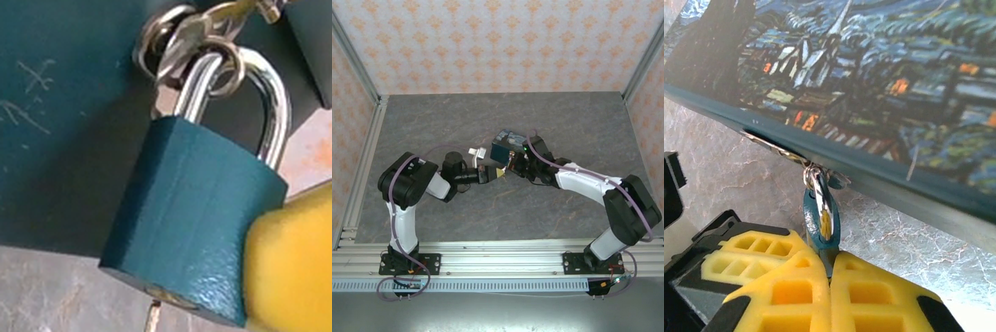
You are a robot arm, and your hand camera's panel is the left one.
The small teal padlock located at 188,222 and the surface at 158,29 sit about 1.1 in from each other.
The distance from the camera to the small teal padlock located at 188,222 comes out to 3.8 in.
In camera coordinates, the surface at 248,17 has a depth of 4.5 in.
Depth-wise, of the surface at 90,283 and the surface at 305,321, the nearer is the surface at 305,321.
The 3D distance between the surface at 254,70 and the surface at 248,17 comes to 0.4 in.
